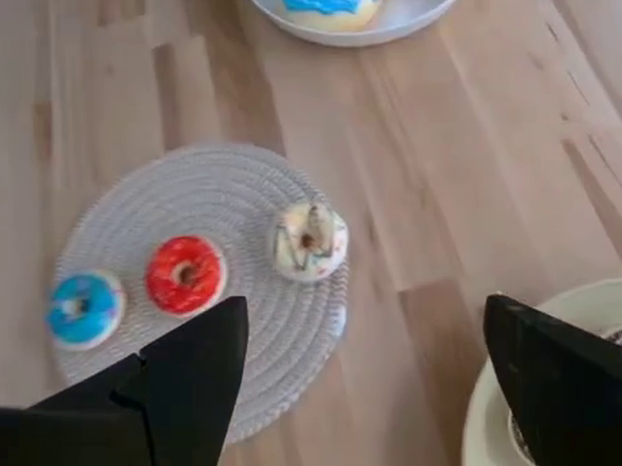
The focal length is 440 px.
Scanning the image column by column from right to left, which do you reach first, the red donut near column 185, row 276 or the blue donut near column 86, row 311?
the red donut
Sweeping your eyes across this photo in one direction, from which side, right or left, should you start so that the red donut near column 185, row 276 is seen before the blue donut near column 86, row 311?
right
